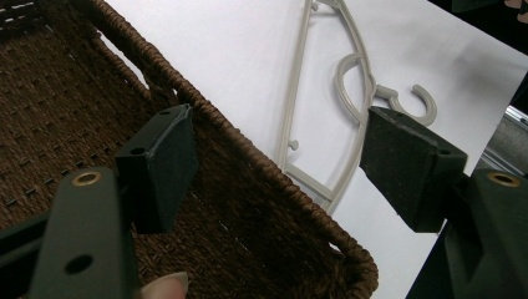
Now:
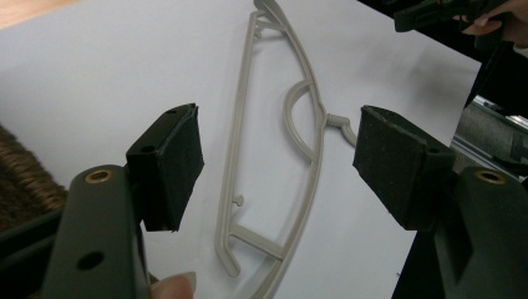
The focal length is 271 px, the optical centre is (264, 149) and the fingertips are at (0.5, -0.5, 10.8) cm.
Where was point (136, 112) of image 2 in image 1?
[199, 62]
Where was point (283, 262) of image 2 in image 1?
[332, 203]
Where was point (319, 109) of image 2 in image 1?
[369, 79]
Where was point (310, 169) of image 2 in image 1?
[358, 130]
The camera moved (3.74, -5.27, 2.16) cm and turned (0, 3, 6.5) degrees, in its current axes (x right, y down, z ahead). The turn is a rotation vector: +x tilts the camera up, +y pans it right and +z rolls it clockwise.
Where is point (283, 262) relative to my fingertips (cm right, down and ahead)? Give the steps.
Match in image 1: (332, 203)
Lens distortion: small
With the camera's turn undone = (332, 203) rotated by (0, -3, -6.5) degrees = (323, 195)
Disparity in y = 195 − 262 = -67 px
Pixels from centre = 195 − 149 = 46 px
Depth = (focal length × move down − pixels from centre × move ahead) / disparity = (271 × (-5.27) − 46 × 2.16) / (-67) = (-1428.17 − 99.36) / (-67) = -1527.53 / (-67) = 22.8 cm
Right of the camera = (x − centre x) × depth / focal length = (283 − 264) × 22.8 / 271 = 1.6 cm
Down from the camera = (y − centre y) × depth / focal length = (262 − 149) × 22.8 / 271 = 9.5 cm
Offset = (right, down, depth) − fingertips = (1.6, 9.5, 22.8) − (0.5, -0.5, 10.8) = (1.1, 10.0, 12.0) cm
Between the fingers? no
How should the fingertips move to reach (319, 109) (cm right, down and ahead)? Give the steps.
Match in image 1: (369, 79)
Lens distortion: small
With the camera's turn undone = (369, 79) rotated by (0, -3, -6.5) degrees = (345, 70)
Disparity in y = 70 − 109 = -39 px
Pixels from centre = 70 − 149 = -79 px
Depth = (focal length × move down − pixels from centre × move ahead) / disparity = (271 × (-5.27) − (-79) × 2.16) / (-39) = (-1428.17 − (-170.64)) / (-39) = -1257.53 / (-39) = 32.2 cm
Right of the camera = (x − centre x) × depth / focal length = (319 − 264) × 32.2 / 271 = 6.5 cm
Down from the camera = (y − centre y) × depth / focal length = (109 − 149) × 32.2 / 271 = -4.8 cm
Offset = (right, down, depth) − fingertips = (6.5, -4.8, 32.2) − (0.5, -0.5, 10.8) = (6.0, -4.3, 21.4) cm
Between the fingers? no
